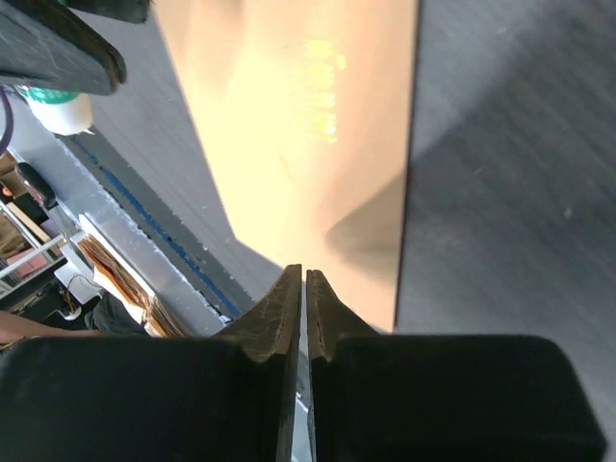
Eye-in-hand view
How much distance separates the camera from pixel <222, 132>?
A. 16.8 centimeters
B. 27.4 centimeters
A
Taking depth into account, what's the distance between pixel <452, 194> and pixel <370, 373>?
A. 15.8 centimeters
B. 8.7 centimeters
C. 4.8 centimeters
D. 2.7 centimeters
B
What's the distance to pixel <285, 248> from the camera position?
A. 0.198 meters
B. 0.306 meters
A
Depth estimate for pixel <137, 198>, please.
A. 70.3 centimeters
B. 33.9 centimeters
B
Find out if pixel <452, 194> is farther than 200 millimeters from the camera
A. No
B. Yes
A
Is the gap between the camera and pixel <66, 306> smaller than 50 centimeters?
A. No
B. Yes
A
